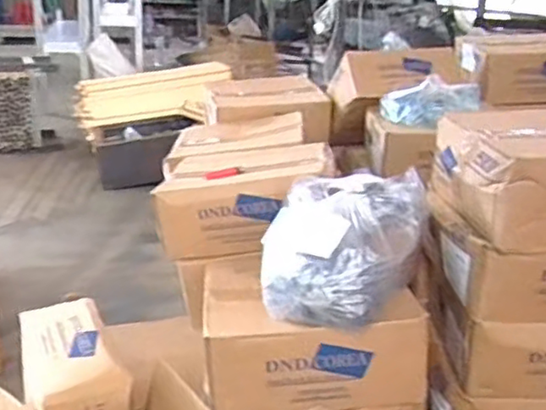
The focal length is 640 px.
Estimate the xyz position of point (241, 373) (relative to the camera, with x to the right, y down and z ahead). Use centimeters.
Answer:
(-4.4, 23.7, 90.1)

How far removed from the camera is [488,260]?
904 mm

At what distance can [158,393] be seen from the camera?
1128mm

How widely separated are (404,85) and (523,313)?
96.6cm

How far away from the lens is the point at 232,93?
6.670ft

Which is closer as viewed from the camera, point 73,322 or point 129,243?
point 73,322

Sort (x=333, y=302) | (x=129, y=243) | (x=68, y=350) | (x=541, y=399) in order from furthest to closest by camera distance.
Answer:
(x=129, y=243)
(x=68, y=350)
(x=541, y=399)
(x=333, y=302)

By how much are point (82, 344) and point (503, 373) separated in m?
0.682

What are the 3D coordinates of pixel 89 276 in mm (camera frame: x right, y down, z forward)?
(-630, 245, 2194)

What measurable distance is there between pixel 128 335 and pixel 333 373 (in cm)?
61.5

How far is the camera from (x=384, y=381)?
957mm

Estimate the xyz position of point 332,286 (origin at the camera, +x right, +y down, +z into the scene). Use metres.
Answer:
(0.080, 0.111, 0.870)

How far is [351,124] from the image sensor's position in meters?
1.825

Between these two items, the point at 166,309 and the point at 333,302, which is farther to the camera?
the point at 166,309

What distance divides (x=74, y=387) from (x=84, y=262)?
1.339m

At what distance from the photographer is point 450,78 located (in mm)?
2087

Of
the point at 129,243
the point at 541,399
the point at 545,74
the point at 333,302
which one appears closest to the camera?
the point at 333,302

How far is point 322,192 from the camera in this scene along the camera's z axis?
1025 millimetres

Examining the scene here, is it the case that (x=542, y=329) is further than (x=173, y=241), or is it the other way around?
(x=173, y=241)

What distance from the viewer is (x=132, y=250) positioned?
2.336 metres

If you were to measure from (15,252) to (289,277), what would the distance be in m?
1.700

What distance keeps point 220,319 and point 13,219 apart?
1891mm

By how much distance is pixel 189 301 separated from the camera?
1199mm
